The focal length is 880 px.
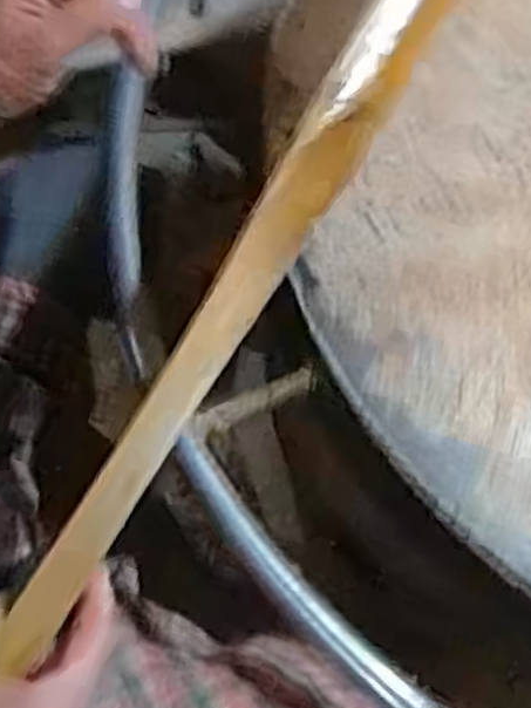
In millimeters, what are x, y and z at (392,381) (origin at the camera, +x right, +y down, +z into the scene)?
(67, 14, 463)

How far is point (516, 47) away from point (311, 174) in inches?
8.42

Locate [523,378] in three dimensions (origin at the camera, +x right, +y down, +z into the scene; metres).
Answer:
(0.137, 0.013, 0.468)

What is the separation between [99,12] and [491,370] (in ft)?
0.897

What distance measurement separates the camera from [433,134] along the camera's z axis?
1.703 feet

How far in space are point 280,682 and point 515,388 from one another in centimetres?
20.4

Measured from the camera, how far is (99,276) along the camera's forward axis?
829mm

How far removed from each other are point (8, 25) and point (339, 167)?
17.6 cm

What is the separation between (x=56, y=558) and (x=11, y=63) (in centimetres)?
24.1

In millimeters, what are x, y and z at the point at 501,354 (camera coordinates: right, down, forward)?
(127, 0, 473)

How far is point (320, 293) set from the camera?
0.479 meters

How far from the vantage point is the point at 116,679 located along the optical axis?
0.457 metres

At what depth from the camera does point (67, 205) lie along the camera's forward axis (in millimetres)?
821

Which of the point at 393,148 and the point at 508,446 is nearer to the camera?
the point at 508,446

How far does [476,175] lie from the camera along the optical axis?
51.3cm

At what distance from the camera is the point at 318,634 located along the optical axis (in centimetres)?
43.7

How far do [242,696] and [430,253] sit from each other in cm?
26.1

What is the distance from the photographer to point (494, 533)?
438 mm

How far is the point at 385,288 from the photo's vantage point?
0.483m
